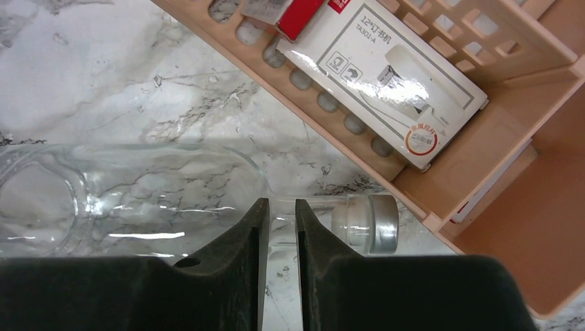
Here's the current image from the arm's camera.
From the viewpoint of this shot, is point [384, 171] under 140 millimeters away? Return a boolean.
False
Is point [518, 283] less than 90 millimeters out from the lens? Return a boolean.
False
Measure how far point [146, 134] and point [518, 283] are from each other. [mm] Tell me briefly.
I'd say 246 millimeters.
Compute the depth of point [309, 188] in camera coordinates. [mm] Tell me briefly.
Roughly 217 millimeters from the viewpoint.
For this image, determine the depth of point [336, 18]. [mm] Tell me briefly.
Roughly 160 millimeters.
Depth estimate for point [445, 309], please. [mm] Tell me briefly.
Estimated at 31 millimeters.
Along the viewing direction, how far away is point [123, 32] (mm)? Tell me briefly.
212 millimeters, roughly.
